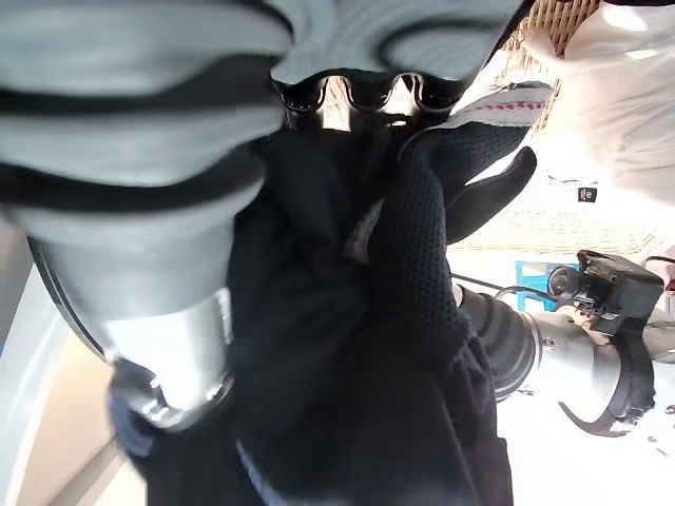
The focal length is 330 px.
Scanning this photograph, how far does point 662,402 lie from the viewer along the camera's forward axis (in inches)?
7.70

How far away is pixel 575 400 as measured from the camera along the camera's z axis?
213mm

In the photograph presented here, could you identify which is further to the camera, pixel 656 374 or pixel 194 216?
pixel 656 374

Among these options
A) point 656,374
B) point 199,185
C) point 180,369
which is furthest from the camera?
point 656,374

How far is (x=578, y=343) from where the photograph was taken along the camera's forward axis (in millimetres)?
215

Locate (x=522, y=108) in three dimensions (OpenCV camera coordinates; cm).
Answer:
(6.5, -5.2, 10.8)

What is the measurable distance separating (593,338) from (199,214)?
25.9cm

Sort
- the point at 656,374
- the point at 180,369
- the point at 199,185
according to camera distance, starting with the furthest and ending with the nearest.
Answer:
1. the point at 656,374
2. the point at 180,369
3. the point at 199,185

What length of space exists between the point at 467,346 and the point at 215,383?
0.068 metres

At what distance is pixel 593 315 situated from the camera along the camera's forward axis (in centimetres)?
22.3

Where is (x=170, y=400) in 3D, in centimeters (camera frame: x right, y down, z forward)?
(-4.2, 3.6, 9.3)

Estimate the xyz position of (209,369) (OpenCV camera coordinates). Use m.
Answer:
(-0.030, 0.027, 0.091)

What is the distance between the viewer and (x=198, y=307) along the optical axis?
0.267 ft

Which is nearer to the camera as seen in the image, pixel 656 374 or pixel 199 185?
pixel 199 185

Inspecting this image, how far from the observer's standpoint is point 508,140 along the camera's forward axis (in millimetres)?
105

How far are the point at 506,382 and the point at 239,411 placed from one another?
0.569 ft

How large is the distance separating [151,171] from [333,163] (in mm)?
59

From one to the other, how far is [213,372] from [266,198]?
0.162 ft

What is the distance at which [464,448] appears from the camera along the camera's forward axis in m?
0.081

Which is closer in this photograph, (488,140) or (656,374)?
(488,140)

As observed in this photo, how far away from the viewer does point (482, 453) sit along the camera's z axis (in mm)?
83

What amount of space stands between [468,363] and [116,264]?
0.083 meters

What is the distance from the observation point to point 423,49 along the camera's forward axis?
0.253 ft
